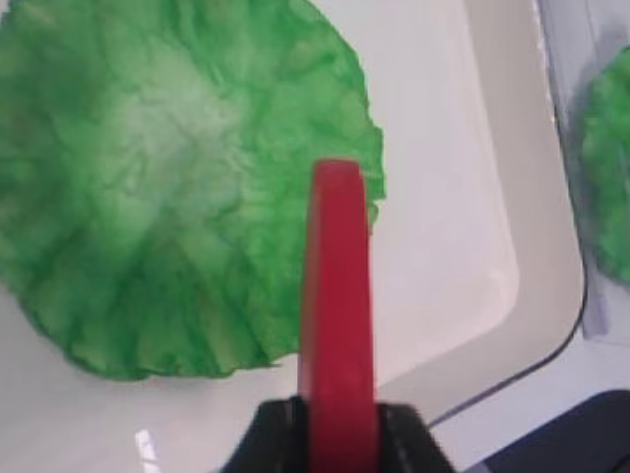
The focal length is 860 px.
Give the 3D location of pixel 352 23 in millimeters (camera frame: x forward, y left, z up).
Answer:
(283, -12, 70)

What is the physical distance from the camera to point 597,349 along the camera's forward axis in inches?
13.95

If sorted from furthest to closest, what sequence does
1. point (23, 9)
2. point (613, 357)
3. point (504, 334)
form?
point (613, 357) → point (504, 334) → point (23, 9)

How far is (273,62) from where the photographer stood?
0.786 ft

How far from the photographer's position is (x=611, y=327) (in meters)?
0.33

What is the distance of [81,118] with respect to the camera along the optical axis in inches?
8.36

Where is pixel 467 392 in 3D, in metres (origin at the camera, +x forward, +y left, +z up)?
(0.291, -0.052, -0.053)

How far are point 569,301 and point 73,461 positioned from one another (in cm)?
17.8

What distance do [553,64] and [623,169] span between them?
5.4 centimetres

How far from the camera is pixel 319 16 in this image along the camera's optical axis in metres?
0.25

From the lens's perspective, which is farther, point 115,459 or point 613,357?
point 613,357

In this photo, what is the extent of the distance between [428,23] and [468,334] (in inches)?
4.45

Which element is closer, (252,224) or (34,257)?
(34,257)

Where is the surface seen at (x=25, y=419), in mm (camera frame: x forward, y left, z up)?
(234, 78, -49)

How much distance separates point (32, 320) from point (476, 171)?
171mm

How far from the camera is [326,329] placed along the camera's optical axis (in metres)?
0.11

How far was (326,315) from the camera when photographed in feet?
0.36

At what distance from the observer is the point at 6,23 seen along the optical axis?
0.20 metres

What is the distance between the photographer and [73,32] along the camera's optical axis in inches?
8.30

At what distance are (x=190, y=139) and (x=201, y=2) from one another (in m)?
0.04

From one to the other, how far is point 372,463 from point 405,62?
21.4 cm

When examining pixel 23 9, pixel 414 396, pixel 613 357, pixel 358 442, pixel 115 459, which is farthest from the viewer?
pixel 613 357

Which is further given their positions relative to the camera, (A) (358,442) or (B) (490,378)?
(B) (490,378)
